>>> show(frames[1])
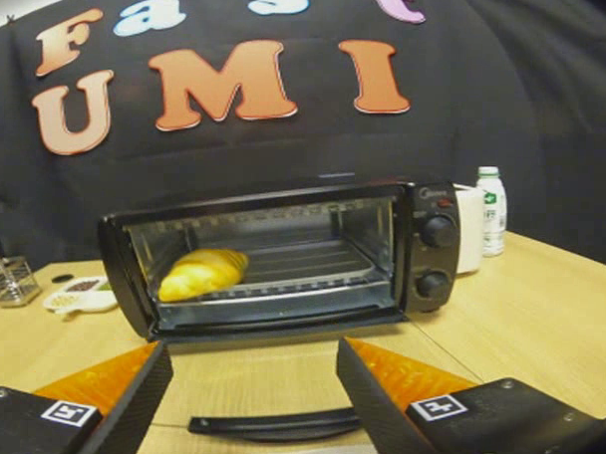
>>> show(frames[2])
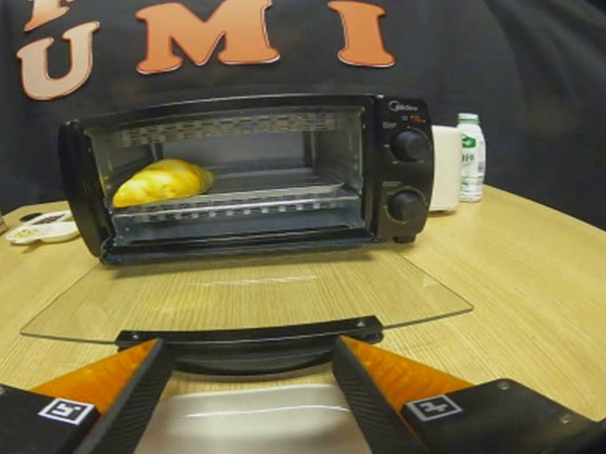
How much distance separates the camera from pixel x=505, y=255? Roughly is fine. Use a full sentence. From the lens, pixel x=505, y=255 is about 13 in away.
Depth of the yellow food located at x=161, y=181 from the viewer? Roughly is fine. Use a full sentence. In this image, the depth of the yellow food located at x=161, y=181 is roughly 11 in.
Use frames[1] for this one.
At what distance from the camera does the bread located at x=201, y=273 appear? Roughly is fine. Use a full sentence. Seen from the camera, the bread located at x=201, y=273 lies at a depth of 12 in.
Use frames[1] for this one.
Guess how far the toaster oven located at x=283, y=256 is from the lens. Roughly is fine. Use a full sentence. Along the camera's viewing axis, the toaster oven located at x=283, y=256 is 18 in out.
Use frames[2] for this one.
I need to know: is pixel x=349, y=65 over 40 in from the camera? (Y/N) N
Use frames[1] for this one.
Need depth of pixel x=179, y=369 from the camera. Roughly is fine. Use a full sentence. The distance from the camera to pixel x=179, y=369 is 12 in.
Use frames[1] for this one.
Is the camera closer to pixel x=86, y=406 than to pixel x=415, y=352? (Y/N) Y
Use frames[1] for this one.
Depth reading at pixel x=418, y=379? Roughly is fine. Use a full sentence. The range from the camera to pixel x=418, y=379 is 4 in.
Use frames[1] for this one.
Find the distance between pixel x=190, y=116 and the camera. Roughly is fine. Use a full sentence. From the lens, pixel x=190, y=116 is about 31 in away.
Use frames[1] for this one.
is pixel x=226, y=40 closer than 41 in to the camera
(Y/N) Y
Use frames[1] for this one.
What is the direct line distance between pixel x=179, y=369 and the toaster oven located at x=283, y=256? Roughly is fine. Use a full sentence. Pixel x=179, y=369 and the toaster oven located at x=283, y=256 sit about 9 in from each other.
